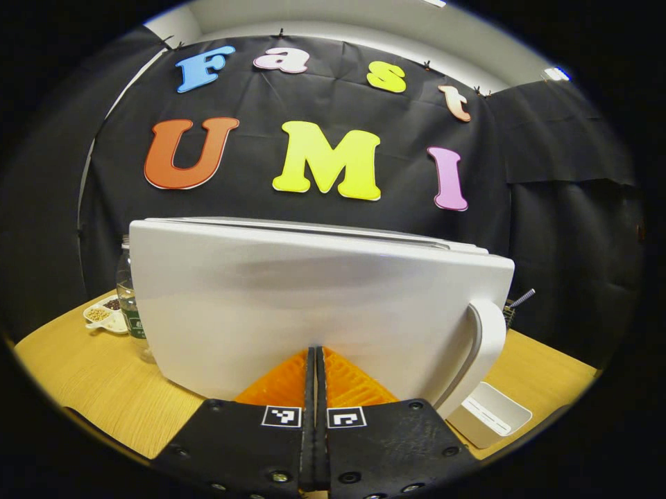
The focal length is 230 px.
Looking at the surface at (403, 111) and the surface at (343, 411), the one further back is the surface at (403, 111).
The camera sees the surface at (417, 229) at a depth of 70cm.
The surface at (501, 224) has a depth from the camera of 79cm.
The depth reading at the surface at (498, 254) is 79cm.
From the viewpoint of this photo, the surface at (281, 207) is 63cm away.
